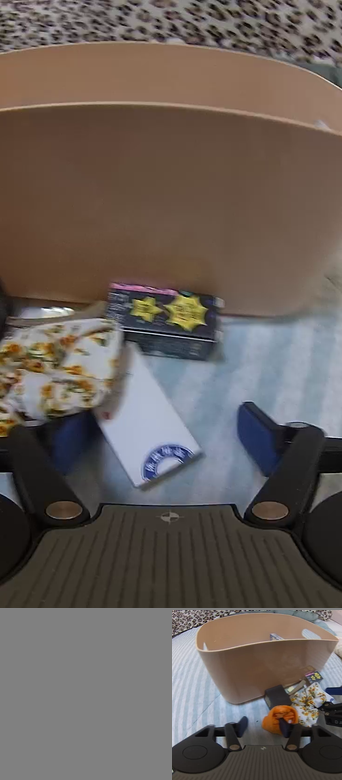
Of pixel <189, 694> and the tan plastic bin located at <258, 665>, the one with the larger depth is pixel <189, 694>.
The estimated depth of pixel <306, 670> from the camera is 16.5 centimetres.
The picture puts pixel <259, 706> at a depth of 17.0 centimetres.
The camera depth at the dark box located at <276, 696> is 15.0 centimetres.
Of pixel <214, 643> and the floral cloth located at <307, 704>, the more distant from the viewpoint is pixel <214, 643>.
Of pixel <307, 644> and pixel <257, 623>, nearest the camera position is pixel <307, 644>.
